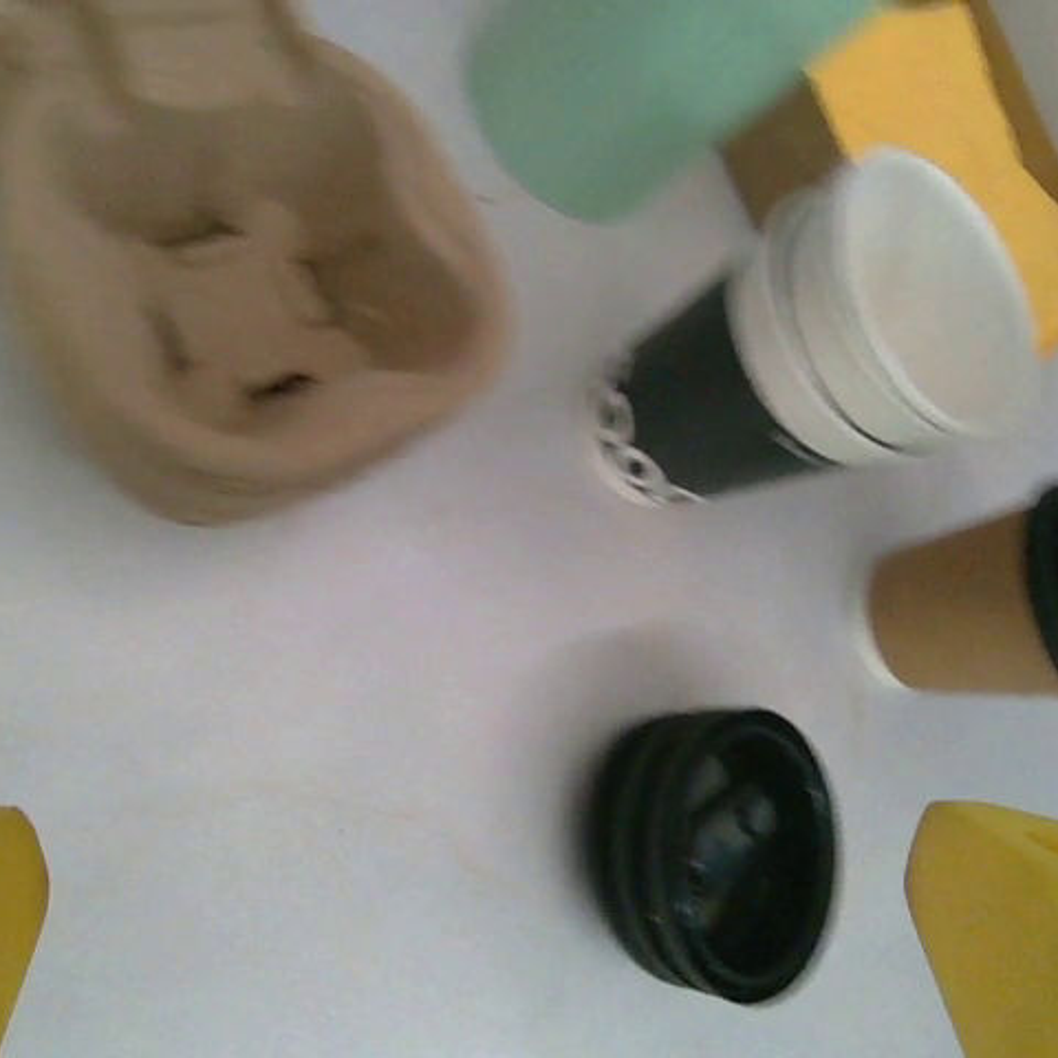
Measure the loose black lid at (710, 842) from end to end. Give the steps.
Physical size ≈ 8.3 cm
Opposite edges: (710, 710), (710, 992)
Apparent size = 992 - 710 = 282 px
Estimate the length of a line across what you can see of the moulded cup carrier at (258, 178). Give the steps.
Physical size ≈ 10.8 cm
Opposite edges: (7, 293), (414, 108)
Apparent size = sqrt((414 - 7)^2 + (293 - 108)^2) = 447 px
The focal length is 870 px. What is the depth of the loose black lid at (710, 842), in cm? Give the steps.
Distance = focal length * physical size / apparent size = 870 * 8.3 / 282 = 25.6 cm
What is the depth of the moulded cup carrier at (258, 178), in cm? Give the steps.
Distance = focal length * physical size / apparent size = 870 * 10.8 / 447 = 21.0 cm
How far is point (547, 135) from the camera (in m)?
0.334
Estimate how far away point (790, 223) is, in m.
0.250
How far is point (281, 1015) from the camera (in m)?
0.238
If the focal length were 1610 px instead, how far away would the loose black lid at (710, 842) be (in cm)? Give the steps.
Distance = focal length * physical size / apparent size = 1610 * 8.3 / 282 = 47.4 cm
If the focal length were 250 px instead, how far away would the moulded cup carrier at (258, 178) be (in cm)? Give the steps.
Distance = focal length * physical size / apparent size = 250 * 10.8 / 447 = 6.0 cm
